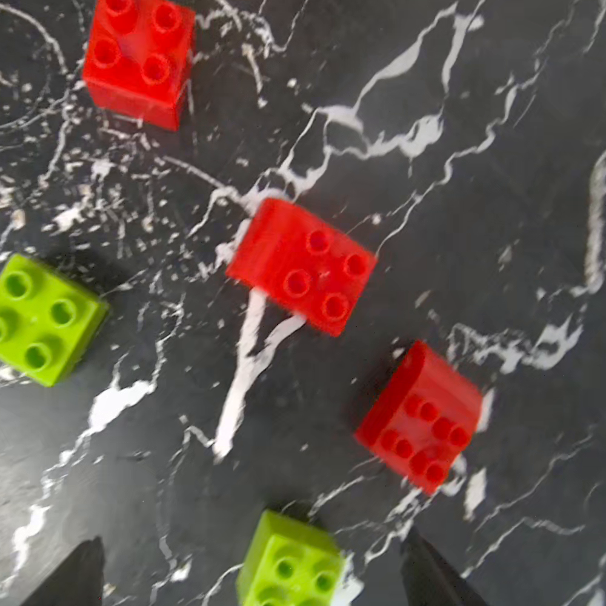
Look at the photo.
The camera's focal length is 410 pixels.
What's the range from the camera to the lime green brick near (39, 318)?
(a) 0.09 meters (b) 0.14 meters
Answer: b
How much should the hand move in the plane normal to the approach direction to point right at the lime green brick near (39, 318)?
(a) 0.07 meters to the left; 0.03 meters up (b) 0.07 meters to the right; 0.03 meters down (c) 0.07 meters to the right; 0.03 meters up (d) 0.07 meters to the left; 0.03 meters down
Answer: a
